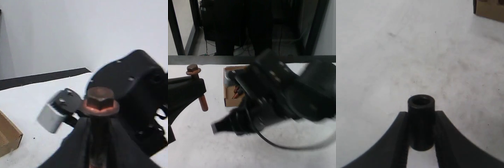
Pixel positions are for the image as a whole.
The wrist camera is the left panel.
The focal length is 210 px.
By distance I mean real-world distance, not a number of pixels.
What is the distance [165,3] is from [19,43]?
0.943m

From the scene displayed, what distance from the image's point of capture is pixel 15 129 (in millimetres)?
477

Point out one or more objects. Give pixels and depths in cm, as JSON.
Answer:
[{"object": "copper-coloured flanged hex bolt", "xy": [99, 105], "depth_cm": 9.9}, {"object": "brown cardboard box", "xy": [1, 120], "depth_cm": 50.5}]

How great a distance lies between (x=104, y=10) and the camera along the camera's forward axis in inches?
34.71

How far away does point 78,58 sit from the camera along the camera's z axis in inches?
41.12

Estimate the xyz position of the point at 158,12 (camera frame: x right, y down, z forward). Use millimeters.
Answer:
(266, -257, 724)

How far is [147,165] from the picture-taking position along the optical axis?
0.233ft

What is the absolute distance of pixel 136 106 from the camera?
0.186 meters

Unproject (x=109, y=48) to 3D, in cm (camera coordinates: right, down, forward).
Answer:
(11.3, -15.6, 90.4)

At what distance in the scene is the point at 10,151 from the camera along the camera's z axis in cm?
46.8

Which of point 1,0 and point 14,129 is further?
point 1,0

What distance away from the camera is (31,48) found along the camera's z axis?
1273 mm

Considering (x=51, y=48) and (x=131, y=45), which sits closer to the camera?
(x=131, y=45)

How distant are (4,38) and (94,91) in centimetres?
147.6

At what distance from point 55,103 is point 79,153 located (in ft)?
0.452

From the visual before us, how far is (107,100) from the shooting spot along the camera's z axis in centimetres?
10.0

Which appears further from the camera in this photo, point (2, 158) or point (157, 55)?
point (157, 55)

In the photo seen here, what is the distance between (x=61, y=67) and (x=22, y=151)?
2.286ft
